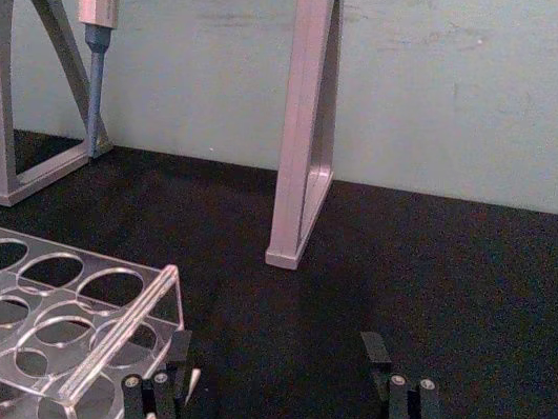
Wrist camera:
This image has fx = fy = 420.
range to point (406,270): 13.0 inches.
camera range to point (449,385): 9.4 inches.
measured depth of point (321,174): 17.0 inches.
